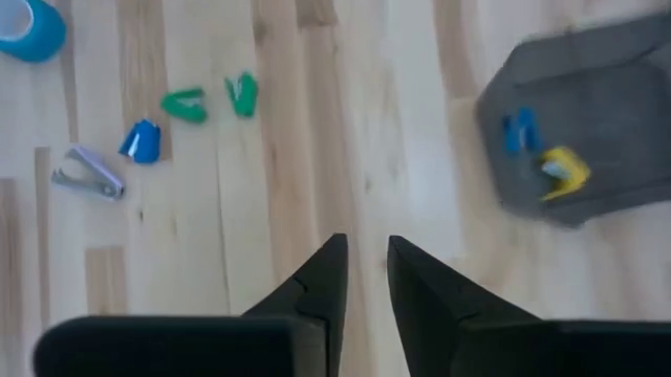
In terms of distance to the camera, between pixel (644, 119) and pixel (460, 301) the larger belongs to pixel (644, 119).
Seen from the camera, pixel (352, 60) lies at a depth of 0.326m.
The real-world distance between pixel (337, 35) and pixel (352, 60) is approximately 0.030m.
